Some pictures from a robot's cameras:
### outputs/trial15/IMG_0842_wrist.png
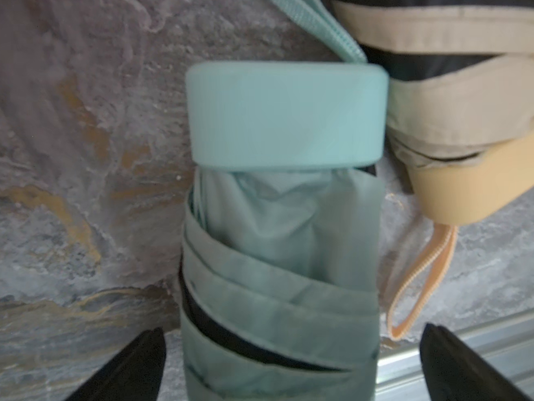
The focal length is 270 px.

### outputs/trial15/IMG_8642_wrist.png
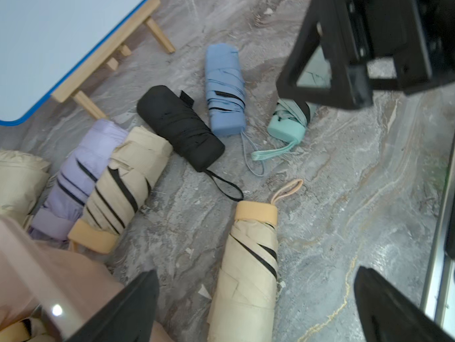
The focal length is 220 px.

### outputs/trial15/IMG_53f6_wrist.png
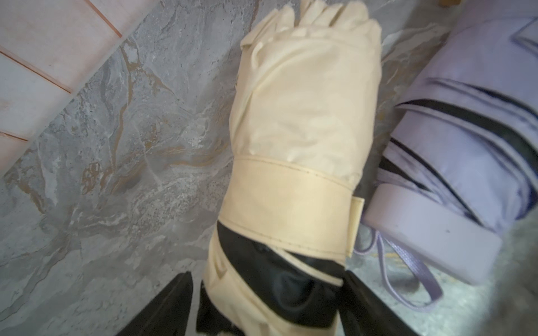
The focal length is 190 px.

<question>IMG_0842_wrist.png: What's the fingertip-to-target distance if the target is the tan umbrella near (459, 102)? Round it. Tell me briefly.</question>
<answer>8 cm away.</answer>
